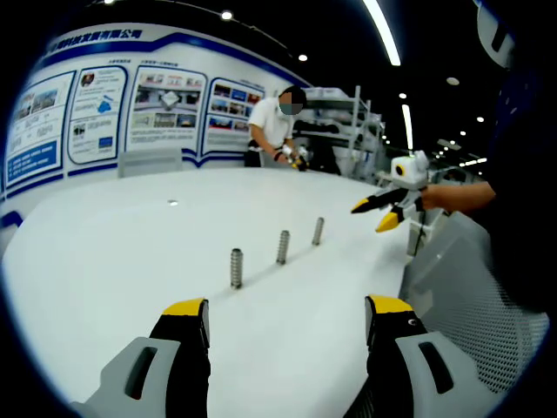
(1) Compute the depth of point column 193, row 282 in camera coordinates. Give it in cm. Format: JSON
Solution: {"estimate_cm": 21.9}
(2) Compute the norm of the vector from the person at pixel column 274, row 126 to point column 126, row 170. Give it in cm. Format: JSON
Solution: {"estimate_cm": 117.9}
(3) Find the depth of the person at pixel column 274, row 126. Give it in cm. Format: JSON
Solution: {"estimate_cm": 144.1}
(4) Along the viewing direction, how far away is point column 429, row 151? Give it in cm. Format: JSON
Solution: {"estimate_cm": 329.4}
(5) Estimate depth: point column 279, row 308. Give it in cm. Format: JSON
Solution: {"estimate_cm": 20.6}
(6) Let me know the depth of point column 245, row 144. Give it in cm. Format: JSON
Solution: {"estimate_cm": 267.7}
(7) Estimate the distance from the camera to point column 126, row 170. Give it in cm. Format: JSON
Solution: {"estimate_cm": 73.5}
